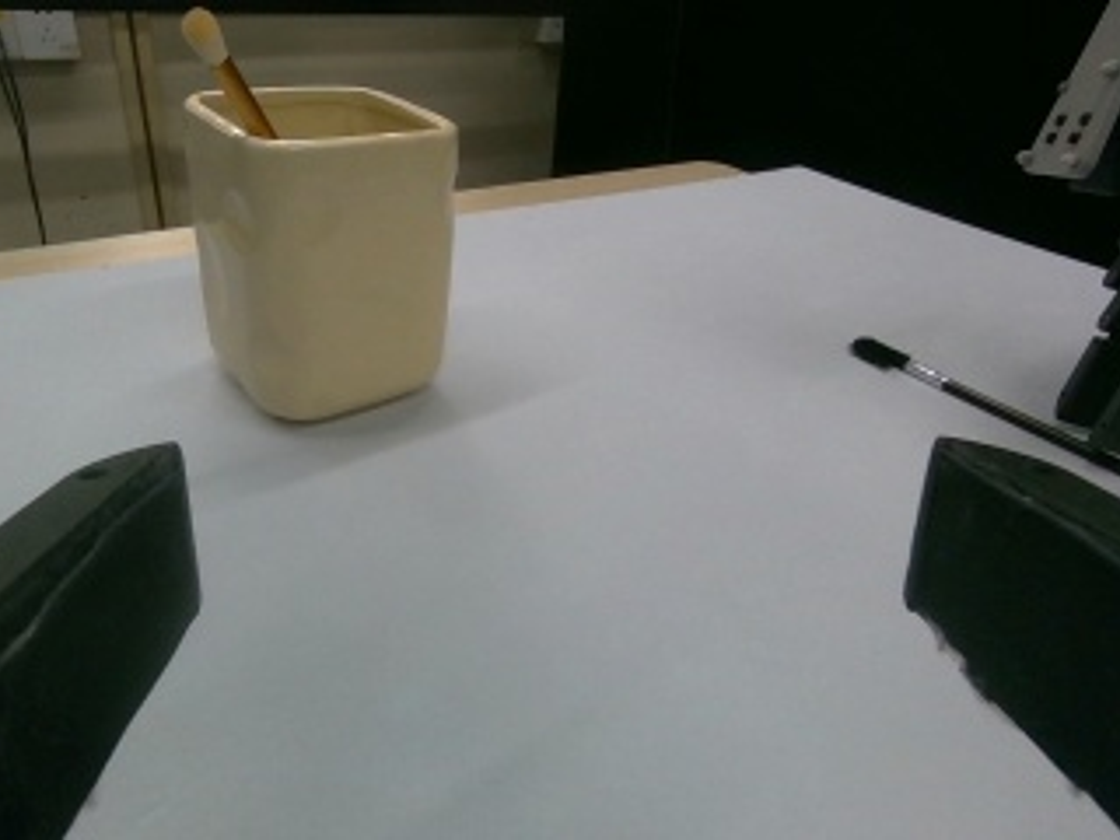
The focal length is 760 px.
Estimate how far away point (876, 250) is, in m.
0.531
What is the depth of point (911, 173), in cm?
114.5
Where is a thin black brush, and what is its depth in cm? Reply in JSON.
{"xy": [995, 411], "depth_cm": 35.3}
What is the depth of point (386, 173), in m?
0.258
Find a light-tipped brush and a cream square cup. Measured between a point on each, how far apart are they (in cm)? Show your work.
Light-tipped brush: at (215, 61), depth ≈ 22.4 cm
Cream square cup: at (327, 246), depth ≈ 25.8 cm
Difference in the image plane ≈ 5.5 cm
Depth difference = 25.8 − 22.4 = 3.4 cm
Straight-line distance = √(difference in the image plane² + depth difference²) = √(5.5² + 3.4²) = 6.5 cm
